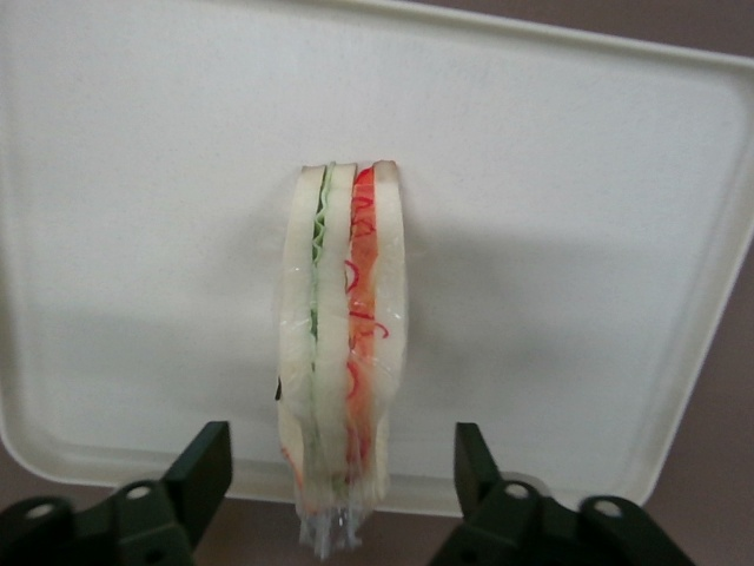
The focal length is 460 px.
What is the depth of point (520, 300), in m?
0.246
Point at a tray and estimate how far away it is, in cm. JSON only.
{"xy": [566, 177], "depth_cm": 22.7}
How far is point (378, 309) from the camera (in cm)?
17.1
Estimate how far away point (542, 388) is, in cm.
26.3
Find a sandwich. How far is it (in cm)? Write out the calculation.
Pixel: (342, 354)
Edge pixels: (278, 358), (405, 361)
Apparent span = sqrt((405 - 278)**2 + (361 - 358)**2) = 127 px
Physical span ~ 4.7 cm
Depth = focal length * physical span / apparent span = 460 * 4.7 / 127 = 17.0 cm
